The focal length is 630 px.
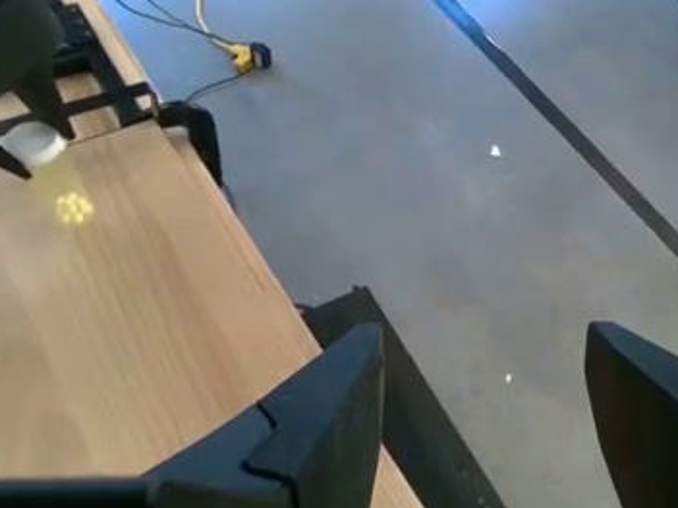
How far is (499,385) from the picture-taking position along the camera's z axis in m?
1.46

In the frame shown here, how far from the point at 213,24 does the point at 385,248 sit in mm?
953

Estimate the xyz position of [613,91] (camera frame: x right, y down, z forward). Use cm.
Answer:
(96.1, -57.1, 207.0)

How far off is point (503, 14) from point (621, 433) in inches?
94.10

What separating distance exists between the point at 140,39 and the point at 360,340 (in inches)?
80.61

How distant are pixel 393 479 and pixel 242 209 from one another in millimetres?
1374

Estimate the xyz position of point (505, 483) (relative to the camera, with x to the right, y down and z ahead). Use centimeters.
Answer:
(36.4, 50.2, 133.6)

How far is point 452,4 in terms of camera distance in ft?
7.29

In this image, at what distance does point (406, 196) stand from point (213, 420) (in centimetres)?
143.7

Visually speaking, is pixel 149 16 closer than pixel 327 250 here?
No

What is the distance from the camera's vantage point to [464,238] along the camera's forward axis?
1.68 metres

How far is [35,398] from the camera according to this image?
0.35 meters

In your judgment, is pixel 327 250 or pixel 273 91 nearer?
pixel 327 250

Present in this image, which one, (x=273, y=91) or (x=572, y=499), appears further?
(x=273, y=91)

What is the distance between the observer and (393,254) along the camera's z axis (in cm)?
163.2

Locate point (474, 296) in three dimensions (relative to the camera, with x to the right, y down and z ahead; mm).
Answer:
(350, 109, 1584)

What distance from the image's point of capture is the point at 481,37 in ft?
7.02

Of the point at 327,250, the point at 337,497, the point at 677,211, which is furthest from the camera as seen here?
the point at 677,211

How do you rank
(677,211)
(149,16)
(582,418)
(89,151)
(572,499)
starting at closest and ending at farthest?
(89,151), (572,499), (582,418), (677,211), (149,16)

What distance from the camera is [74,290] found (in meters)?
0.38

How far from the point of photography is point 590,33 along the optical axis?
2.23 meters

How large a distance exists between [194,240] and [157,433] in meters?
0.12

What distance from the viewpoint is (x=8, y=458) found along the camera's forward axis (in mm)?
331
